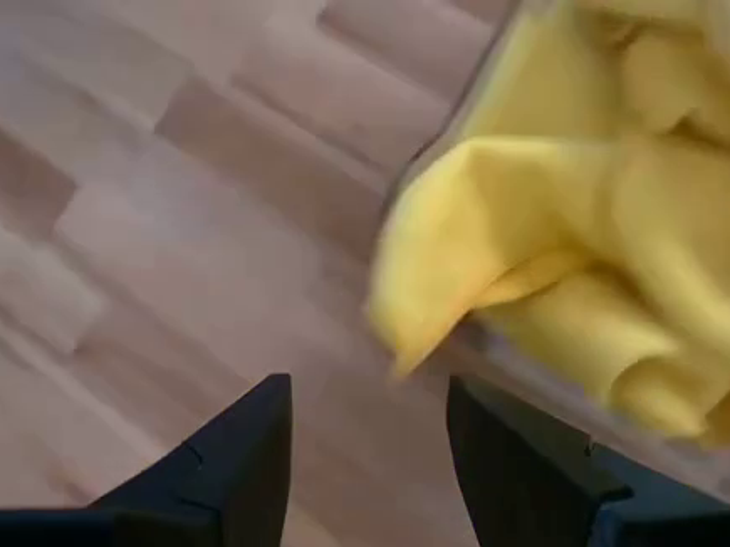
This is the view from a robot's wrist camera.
The along-axis distance from the fingertips to the yellow cloth at (623, 103) works out to 0.08 m.
In the eye-in-hand camera, the up/down gap between the gripper's aim and the yellow cloth at (623, 103) is 0.05 m up.
Taken left-right from the claw, the yellow cloth at (623, 103) is located 0.08 m to the right.
